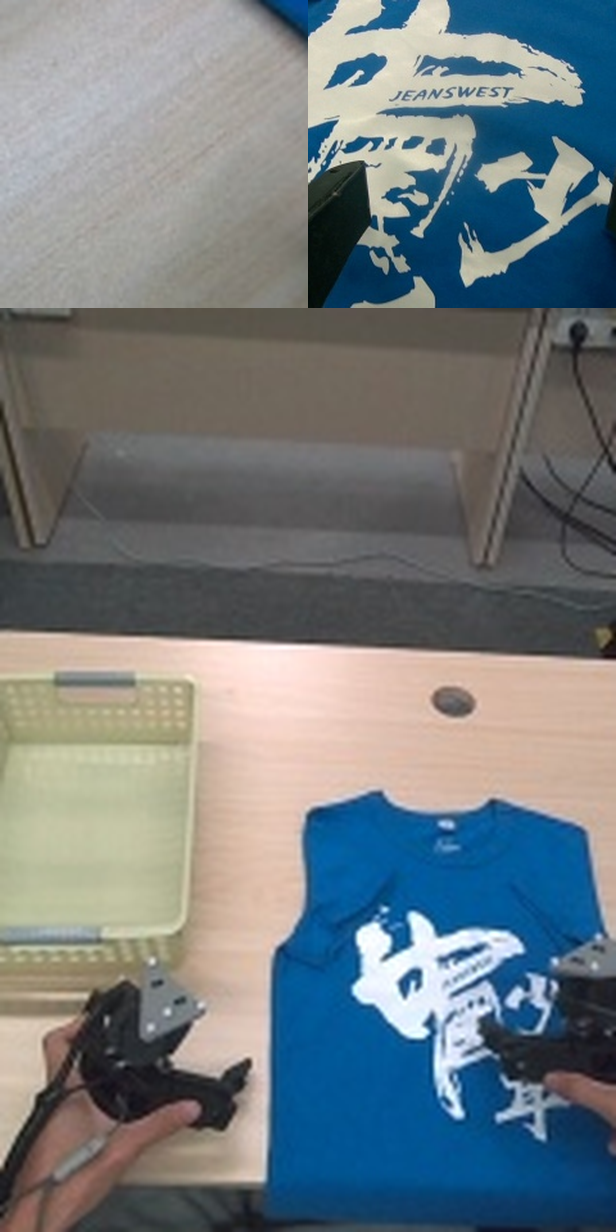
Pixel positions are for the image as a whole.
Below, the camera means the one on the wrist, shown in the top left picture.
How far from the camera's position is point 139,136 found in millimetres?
112

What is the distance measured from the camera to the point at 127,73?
116 mm

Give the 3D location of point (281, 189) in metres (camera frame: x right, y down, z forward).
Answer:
(0.018, 0.005, 0.114)

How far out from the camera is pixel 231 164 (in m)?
0.114

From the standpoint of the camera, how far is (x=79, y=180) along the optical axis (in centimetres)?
10.6

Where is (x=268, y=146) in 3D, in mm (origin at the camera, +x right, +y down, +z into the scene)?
(17, -1, 117)

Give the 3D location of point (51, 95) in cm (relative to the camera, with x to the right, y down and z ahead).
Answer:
(-1.6, -0.9, 11.1)

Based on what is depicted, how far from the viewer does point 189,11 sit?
12.4 centimetres

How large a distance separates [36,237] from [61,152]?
0.014 metres

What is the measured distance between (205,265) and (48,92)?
0.116 feet

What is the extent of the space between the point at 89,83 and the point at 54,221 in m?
0.025

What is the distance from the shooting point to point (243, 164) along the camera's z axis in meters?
0.115

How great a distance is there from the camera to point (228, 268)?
4.21 inches

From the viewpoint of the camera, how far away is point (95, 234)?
0.104m

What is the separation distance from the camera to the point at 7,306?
96 mm

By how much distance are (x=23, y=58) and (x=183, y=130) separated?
1.12 inches
